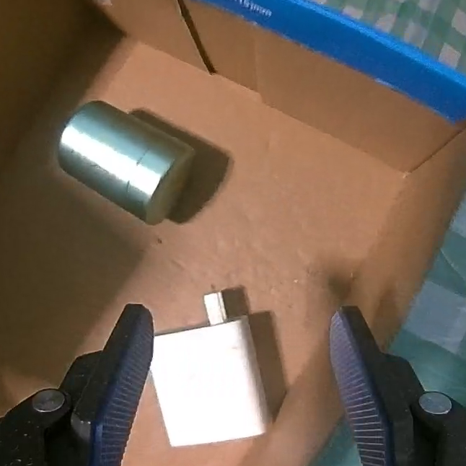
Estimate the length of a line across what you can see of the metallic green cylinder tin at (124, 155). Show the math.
Actual size ≈ 4.2 cm
Edges: (102, 195), (145, 121)
Apparent size = sqrt((145 - 102)^2 + (195 - 121)^2) = 86 px
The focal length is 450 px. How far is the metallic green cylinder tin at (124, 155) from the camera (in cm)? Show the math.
Distance from the camera = focal length * actual size / apparent size = 450 * 4.2 / 86 = 22.0 cm
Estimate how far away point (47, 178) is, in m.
0.254
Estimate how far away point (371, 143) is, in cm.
21.6
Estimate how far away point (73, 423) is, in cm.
7.3
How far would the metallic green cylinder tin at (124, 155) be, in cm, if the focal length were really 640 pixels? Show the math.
Distance from the camera = focal length * actual size / apparent size = 640 * 4.2 / 86 = 31.3 cm
